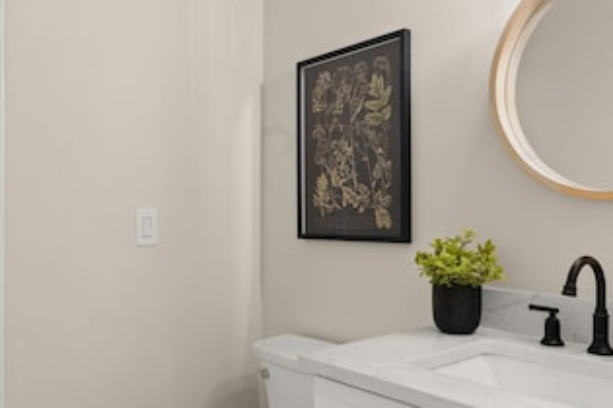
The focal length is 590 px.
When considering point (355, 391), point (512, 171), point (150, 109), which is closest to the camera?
point (355, 391)

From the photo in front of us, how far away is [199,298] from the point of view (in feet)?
6.73

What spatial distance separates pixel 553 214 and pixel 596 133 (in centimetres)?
20

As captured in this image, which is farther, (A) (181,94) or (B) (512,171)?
(A) (181,94)

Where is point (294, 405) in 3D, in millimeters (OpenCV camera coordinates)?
(-35, 596, 1720)

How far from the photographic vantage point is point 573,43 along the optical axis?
4.47ft

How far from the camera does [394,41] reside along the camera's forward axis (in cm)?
172

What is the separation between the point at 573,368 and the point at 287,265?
3.67ft

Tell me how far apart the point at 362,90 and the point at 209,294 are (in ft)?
2.91

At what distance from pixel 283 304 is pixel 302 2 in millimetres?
1069

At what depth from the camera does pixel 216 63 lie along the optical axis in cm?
211

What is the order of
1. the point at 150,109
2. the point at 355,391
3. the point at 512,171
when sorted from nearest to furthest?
the point at 355,391, the point at 512,171, the point at 150,109

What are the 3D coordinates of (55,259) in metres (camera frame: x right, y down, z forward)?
(-0.75, 0.17, 1.72)

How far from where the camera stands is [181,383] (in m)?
2.00

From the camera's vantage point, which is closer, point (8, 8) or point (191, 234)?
point (8, 8)

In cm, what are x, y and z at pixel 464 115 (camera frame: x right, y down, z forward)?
(41, -23, 156)

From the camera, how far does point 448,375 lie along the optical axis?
1120 mm

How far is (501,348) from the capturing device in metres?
1.30

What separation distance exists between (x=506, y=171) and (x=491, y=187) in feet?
0.18

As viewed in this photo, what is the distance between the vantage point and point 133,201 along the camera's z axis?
1889mm

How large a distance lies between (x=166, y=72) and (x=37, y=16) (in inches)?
16.8

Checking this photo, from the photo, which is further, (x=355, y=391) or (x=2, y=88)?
(x=2, y=88)

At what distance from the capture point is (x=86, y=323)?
70.1 inches
